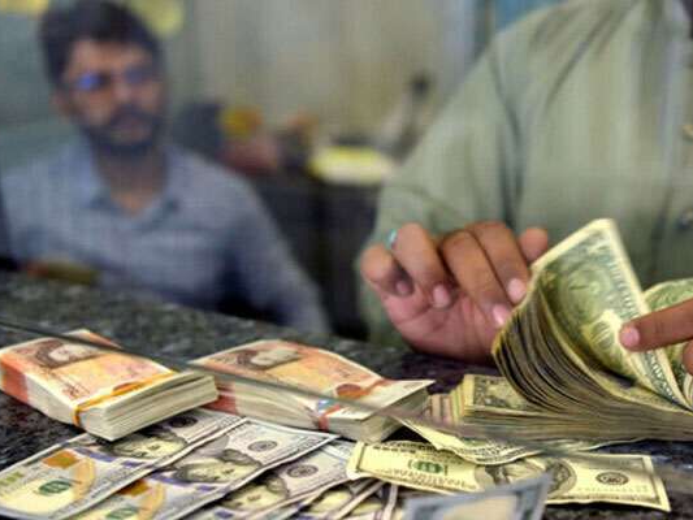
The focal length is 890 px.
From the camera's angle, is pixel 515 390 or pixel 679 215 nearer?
pixel 515 390

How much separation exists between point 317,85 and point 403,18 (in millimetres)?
560

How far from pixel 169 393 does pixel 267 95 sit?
7.30ft

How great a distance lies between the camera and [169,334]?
1006 millimetres

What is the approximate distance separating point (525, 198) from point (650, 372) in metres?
0.45

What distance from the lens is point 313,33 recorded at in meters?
2.71

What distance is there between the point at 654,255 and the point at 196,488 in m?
0.67

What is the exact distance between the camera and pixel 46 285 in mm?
1260

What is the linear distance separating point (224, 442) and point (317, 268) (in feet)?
5.73

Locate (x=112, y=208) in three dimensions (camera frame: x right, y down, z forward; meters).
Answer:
(-0.61, -0.13, 2.32)

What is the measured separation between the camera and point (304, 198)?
2.66 meters

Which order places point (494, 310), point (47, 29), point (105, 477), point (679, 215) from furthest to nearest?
point (47, 29), point (679, 215), point (494, 310), point (105, 477)

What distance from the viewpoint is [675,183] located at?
44.1 inches

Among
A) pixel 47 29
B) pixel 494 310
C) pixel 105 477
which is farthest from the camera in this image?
pixel 47 29

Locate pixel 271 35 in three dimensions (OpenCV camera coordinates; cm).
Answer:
(-24, -72, 285)

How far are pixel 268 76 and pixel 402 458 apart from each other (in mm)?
2361

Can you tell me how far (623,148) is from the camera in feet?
3.78

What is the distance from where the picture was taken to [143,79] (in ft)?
7.87

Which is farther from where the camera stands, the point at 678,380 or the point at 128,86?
the point at 128,86

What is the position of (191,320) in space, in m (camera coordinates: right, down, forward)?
(-0.18, 0.07, 1.06)

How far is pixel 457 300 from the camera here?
96 centimetres

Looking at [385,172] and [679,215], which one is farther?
[385,172]

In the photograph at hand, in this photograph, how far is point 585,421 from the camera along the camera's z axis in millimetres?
714
